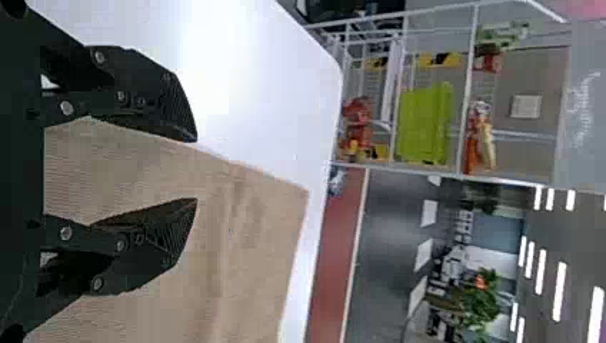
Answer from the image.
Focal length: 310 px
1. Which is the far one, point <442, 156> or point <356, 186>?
point <356, 186>
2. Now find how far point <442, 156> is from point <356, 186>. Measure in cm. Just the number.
161
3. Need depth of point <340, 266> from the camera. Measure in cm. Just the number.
288
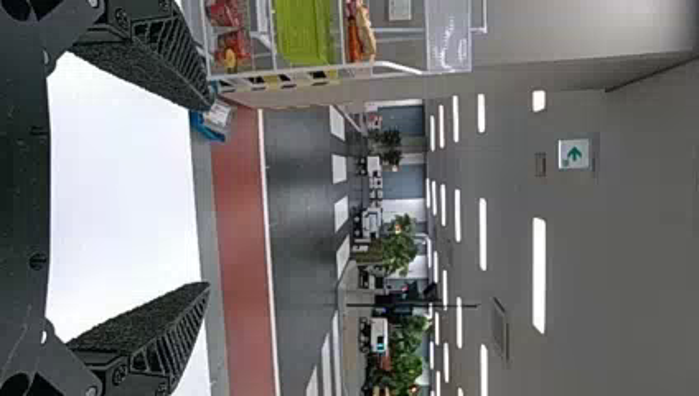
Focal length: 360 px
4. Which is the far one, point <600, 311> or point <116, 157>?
point <600, 311>
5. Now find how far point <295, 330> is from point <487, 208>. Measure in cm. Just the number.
386
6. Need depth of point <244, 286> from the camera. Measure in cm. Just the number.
275
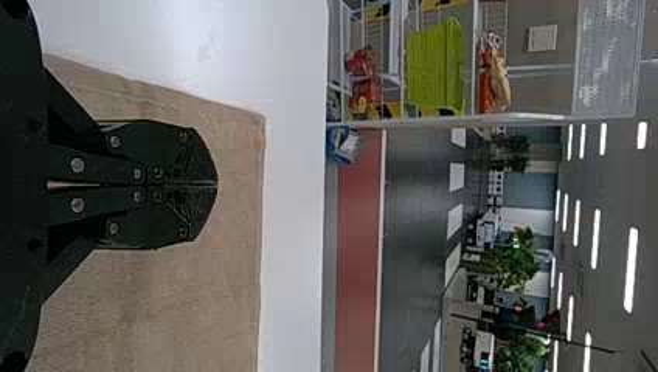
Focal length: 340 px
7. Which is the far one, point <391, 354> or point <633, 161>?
point <633, 161>
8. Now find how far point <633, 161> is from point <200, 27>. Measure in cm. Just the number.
682
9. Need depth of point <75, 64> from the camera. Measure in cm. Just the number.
23
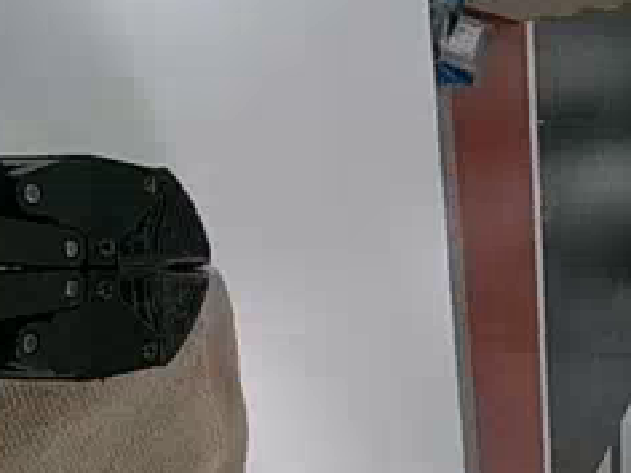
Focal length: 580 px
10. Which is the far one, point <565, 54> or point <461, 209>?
point <565, 54>
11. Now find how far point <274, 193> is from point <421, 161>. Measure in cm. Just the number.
17
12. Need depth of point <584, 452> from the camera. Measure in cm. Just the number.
377
